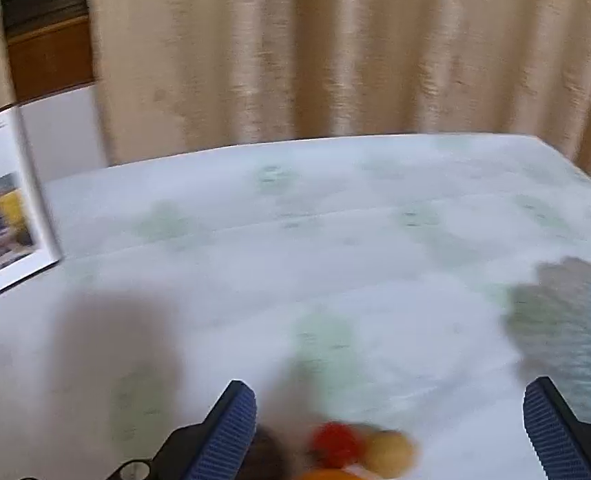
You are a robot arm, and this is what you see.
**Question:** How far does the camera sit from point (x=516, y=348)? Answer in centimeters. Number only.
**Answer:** 24.3

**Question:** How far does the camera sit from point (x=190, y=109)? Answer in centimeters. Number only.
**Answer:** 61.7

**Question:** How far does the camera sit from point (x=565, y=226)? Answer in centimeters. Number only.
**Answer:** 35.0

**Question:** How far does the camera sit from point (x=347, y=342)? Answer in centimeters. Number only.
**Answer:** 25.8

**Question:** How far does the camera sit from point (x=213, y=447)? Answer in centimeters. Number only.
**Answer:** 8.7

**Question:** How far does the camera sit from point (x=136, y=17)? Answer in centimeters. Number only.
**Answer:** 50.9

